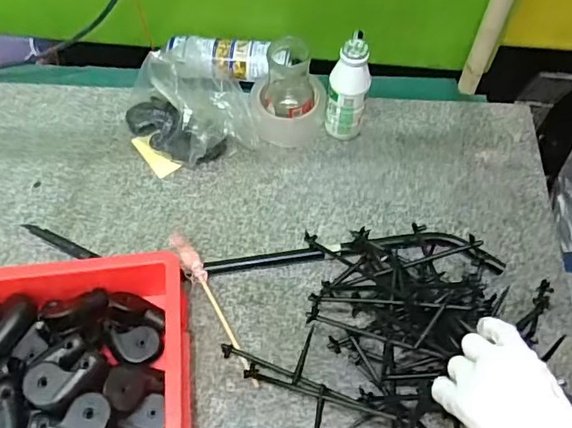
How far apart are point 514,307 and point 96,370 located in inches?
17.97

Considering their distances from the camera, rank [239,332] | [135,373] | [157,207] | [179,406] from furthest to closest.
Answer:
[157,207] > [239,332] > [135,373] > [179,406]

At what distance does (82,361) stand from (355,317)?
0.949 ft

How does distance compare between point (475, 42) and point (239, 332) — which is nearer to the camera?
point (239, 332)

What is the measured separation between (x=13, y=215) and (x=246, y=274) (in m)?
0.303

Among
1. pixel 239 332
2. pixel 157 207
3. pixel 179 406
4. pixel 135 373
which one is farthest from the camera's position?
pixel 157 207

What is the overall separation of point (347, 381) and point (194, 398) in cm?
16.5

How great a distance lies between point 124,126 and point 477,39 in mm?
496

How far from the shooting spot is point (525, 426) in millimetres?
393

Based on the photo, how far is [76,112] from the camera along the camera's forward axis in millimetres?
759

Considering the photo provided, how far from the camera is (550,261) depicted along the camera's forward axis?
0.646 metres

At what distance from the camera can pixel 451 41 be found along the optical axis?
75.7 centimetres

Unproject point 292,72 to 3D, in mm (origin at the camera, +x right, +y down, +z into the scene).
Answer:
(8, -175, 670)

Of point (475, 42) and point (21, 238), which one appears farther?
point (475, 42)

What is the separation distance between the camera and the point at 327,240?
65.3 centimetres

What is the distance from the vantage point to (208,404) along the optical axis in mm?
571

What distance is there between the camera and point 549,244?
659mm

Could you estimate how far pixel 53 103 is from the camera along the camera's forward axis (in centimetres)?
76.8

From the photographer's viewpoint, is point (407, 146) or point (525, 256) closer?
point (525, 256)

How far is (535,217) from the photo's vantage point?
2.216ft

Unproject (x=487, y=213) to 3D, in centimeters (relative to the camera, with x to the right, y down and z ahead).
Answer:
(25.1, -0.1, 67.8)

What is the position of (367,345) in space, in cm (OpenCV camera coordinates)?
(8.9, 14.4, 59.4)

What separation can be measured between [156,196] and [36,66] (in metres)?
0.296
